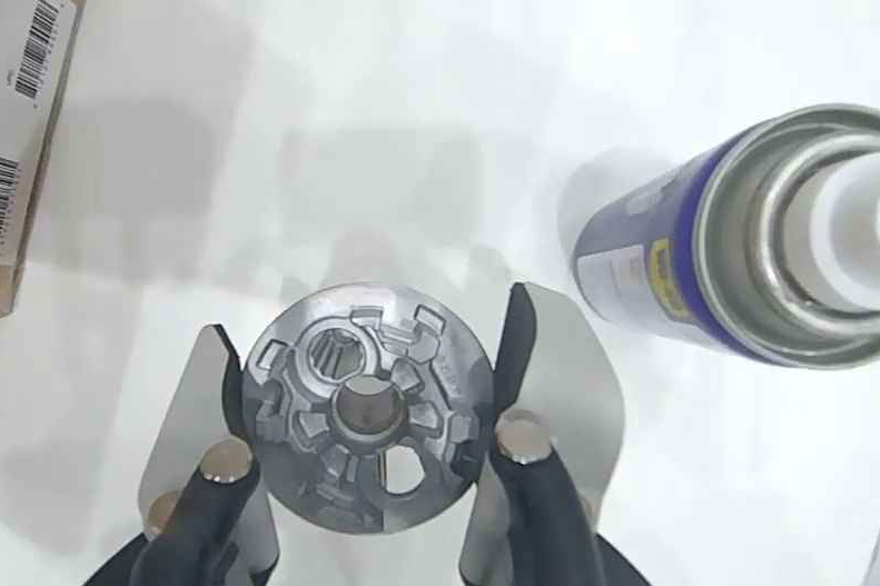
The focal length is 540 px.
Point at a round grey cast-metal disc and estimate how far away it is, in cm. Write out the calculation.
Position in the image: (365, 386)
Endpoints: (368, 284), (368, 532)
Apparent span = 532 - 284 = 248 px
Physical span ≈ 5.0 cm
Distance = focal length × physical span / apparent span = 540 × 5.0 / 248 = 10.9 cm
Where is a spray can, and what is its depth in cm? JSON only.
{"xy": [810, 239], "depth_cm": 7.4}
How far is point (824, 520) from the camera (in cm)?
17.4
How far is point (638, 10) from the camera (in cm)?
16.7
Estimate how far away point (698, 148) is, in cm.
16.9
